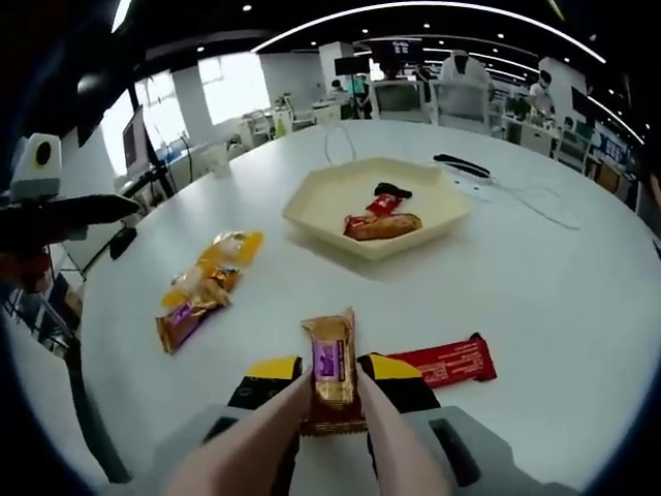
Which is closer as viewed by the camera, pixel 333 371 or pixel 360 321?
pixel 333 371

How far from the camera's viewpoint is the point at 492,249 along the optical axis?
0.603ft

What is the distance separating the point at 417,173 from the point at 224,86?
17.525ft

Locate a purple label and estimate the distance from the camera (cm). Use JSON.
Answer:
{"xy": [331, 369], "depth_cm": 10.7}

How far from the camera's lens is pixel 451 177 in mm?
310

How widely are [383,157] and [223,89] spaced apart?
5249mm

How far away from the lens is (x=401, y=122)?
0.740m

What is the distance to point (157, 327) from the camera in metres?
0.154

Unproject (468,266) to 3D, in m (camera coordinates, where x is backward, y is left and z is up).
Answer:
(-0.175, -0.125, -0.009)

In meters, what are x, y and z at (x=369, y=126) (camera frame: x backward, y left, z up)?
(-0.704, -0.132, 0.483)

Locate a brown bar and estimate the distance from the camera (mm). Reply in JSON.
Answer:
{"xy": [385, 223], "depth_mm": 207}

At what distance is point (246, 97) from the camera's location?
3.804m

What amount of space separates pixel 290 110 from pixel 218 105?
2.045 metres

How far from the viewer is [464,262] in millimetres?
178

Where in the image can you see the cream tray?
(311,221)

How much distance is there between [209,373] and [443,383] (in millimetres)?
166

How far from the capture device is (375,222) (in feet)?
0.688

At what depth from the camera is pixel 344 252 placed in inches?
8.35

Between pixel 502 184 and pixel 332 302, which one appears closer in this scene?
pixel 332 302

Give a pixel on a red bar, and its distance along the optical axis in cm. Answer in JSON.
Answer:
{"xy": [445, 362], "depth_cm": 10.9}

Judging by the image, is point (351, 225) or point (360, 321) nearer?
point (360, 321)
